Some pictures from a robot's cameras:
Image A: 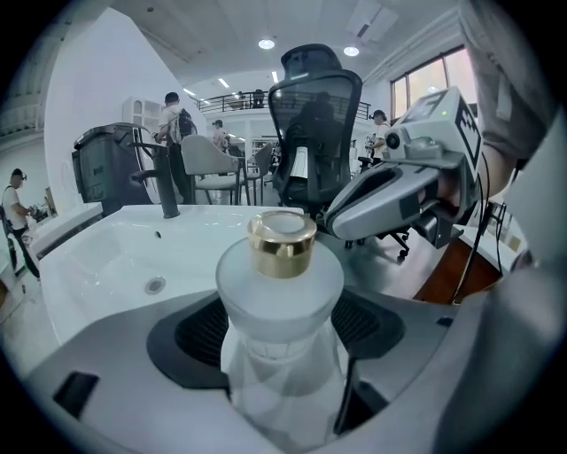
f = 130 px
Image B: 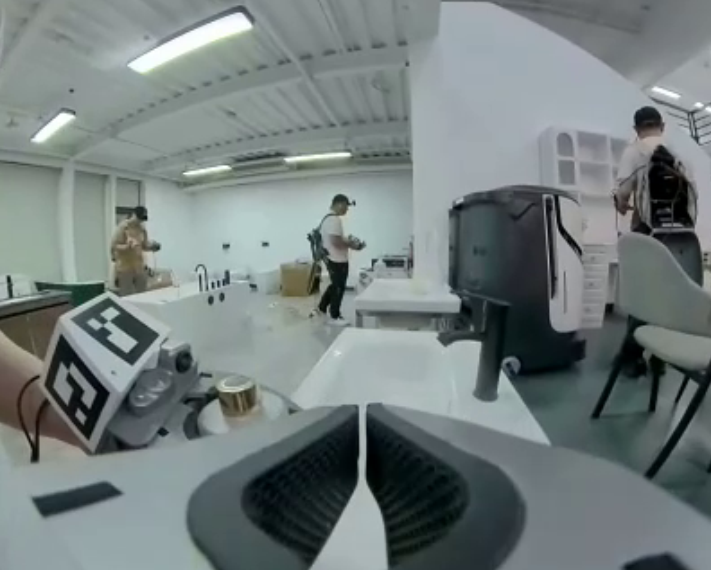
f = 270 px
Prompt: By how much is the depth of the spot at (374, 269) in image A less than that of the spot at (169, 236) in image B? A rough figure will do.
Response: 451 cm

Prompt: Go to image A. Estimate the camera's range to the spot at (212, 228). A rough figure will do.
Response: 27 cm

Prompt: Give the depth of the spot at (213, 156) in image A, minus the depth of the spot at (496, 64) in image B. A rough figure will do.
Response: -133 cm

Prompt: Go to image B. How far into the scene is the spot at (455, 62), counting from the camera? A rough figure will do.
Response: 217 cm

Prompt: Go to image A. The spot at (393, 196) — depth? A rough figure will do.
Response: 8 cm

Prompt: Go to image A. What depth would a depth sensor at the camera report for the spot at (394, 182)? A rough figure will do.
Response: 9 cm

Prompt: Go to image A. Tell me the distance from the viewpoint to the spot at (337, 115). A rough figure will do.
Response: 48 cm

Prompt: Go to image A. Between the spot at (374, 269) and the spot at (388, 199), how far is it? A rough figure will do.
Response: 99 cm

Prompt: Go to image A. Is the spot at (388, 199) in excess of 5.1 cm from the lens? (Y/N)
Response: Y

